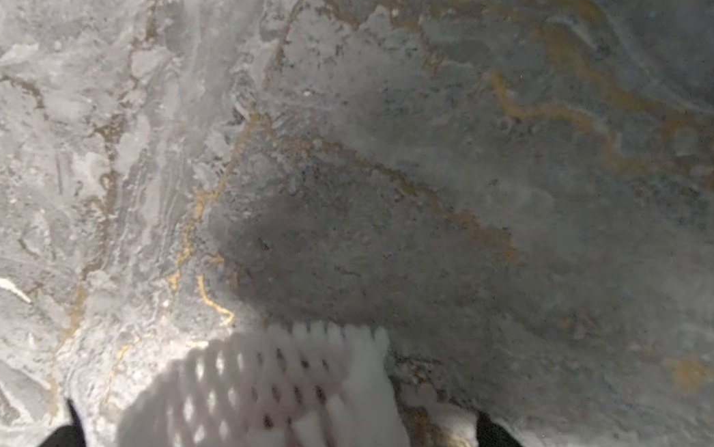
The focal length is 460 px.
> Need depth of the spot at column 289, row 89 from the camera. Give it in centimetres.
11.7 centimetres
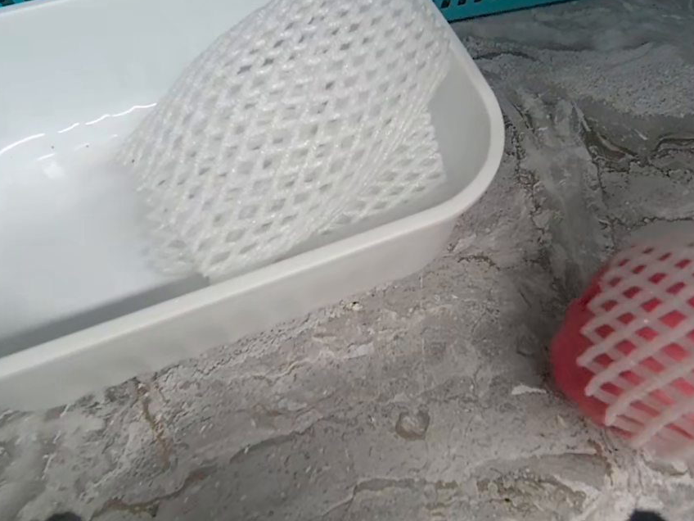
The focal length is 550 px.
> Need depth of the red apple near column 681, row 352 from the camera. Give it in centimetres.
16.3 centimetres
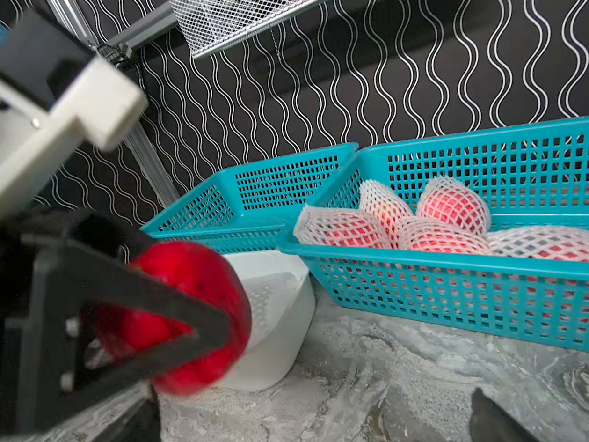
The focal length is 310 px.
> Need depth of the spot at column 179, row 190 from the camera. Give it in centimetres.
88.5 centimetres
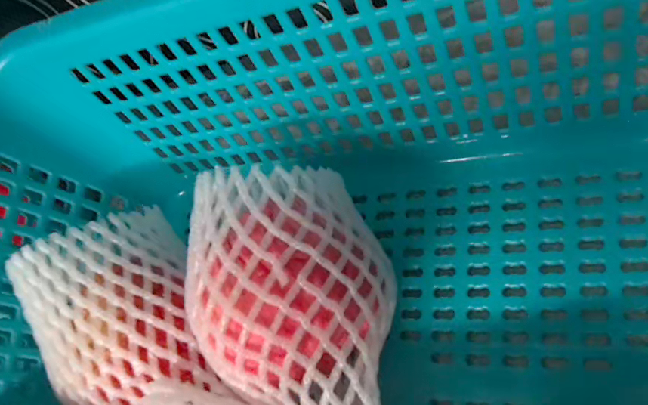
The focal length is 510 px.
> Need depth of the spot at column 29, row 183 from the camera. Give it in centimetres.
25.5 centimetres
